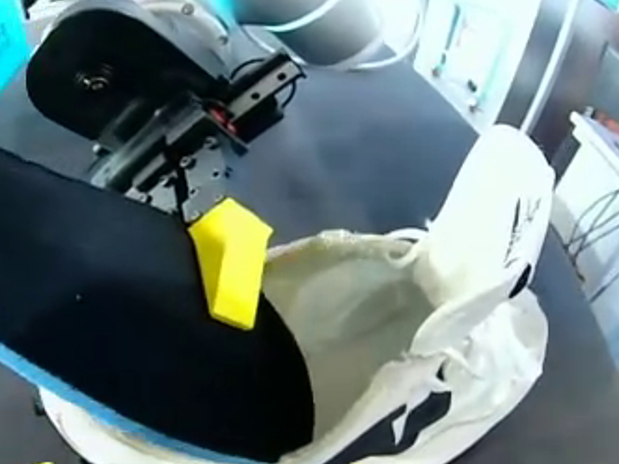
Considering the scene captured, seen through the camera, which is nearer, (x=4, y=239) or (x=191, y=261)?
(x=4, y=239)

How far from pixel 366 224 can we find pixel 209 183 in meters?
0.193

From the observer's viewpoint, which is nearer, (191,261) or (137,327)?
(137,327)

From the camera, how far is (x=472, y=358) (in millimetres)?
166

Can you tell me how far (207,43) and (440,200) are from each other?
9.84 inches

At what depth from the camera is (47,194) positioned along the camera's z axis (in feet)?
0.288

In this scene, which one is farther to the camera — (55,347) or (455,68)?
(455,68)

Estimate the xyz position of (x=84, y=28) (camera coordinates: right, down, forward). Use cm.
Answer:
(-8.5, -9.4, 13.4)

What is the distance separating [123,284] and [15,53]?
0.619 m

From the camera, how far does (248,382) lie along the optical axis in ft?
0.372

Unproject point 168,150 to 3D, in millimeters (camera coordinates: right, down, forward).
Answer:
(-62, -40, 172)

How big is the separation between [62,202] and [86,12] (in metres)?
0.099

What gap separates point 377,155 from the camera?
400mm

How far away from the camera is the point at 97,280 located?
0.284 ft

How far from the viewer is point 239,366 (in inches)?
4.52

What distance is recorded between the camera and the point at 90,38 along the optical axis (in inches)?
5.42

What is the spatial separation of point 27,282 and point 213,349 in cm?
5.8

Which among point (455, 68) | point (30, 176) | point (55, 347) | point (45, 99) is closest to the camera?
point (55, 347)

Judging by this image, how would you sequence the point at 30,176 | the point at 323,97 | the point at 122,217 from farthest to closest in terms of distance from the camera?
the point at 323,97, the point at 122,217, the point at 30,176

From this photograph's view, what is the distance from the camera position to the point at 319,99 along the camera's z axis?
1.526 feet

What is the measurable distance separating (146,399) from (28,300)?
35 mm

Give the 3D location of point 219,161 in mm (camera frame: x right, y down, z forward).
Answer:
(-35, -29, 154)

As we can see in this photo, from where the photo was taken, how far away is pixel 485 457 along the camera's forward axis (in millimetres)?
208
